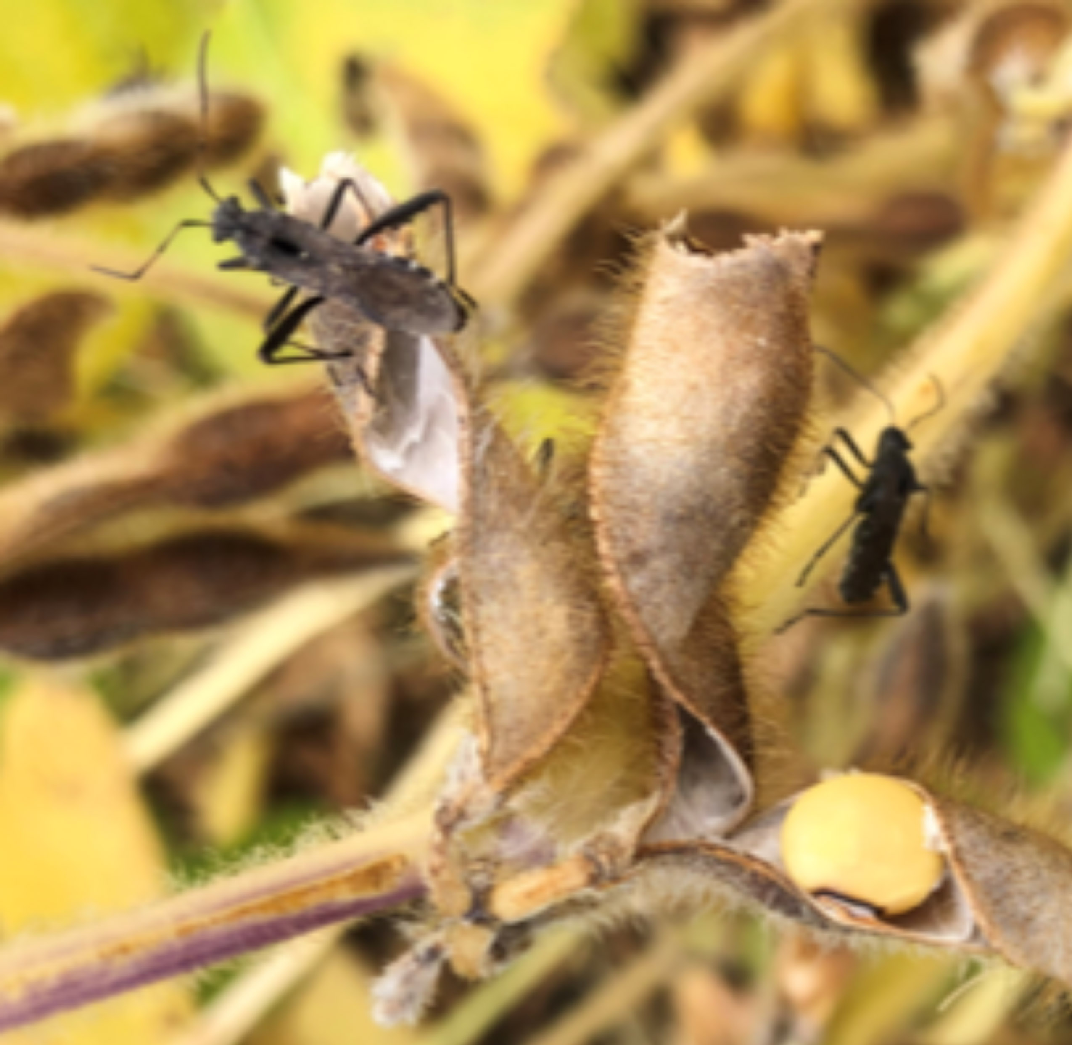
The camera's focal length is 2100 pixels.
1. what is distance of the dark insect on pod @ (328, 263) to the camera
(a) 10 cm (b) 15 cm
a
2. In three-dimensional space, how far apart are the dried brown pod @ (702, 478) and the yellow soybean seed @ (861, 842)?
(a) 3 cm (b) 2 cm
b
